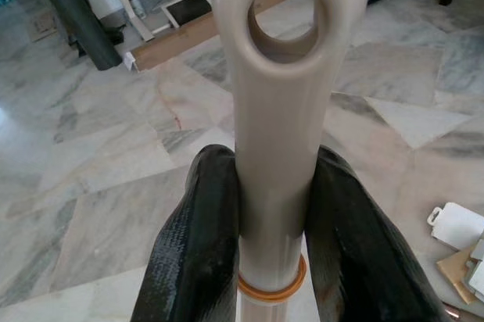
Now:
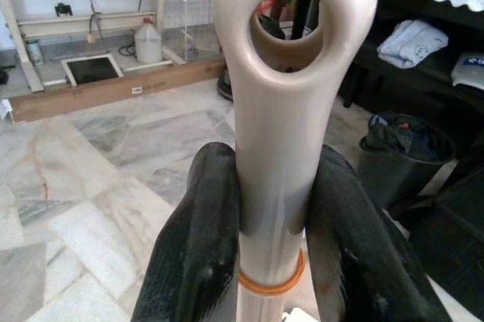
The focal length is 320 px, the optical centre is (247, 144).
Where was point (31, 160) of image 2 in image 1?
[160, 100]
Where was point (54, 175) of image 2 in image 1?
[181, 109]
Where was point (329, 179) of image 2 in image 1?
on the gripper
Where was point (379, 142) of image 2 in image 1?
out of view
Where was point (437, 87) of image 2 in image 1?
out of view
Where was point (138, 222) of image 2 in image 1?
hidden
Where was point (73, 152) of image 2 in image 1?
[191, 87]
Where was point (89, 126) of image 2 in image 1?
[199, 62]
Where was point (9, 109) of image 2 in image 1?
[133, 60]
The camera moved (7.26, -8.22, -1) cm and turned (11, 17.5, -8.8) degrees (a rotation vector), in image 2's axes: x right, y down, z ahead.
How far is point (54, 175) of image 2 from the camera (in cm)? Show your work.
Match in image 1: (181, 109)
Lens distortion: small
Without the rotation = (181, 109) rotated by (-11, -17.5, 8.8) degrees = (72, 151)
Disparity in y = 151 - 175 = -24 px
Pixels from centre = 151 - 144 = 7 px
Depth = (focal length * move down - pixels from centre * move ahead) / disparity = (320 * (-8.22) - 7 * (-1)) / (-24) = (-2630.4 - (-7)) / (-24) = -2623.4 / (-24) = 109.3 cm
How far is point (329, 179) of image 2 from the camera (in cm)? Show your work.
Match in image 1: it moves with the camera, so can't triangulate
Depth by eye ~ 8.1 cm
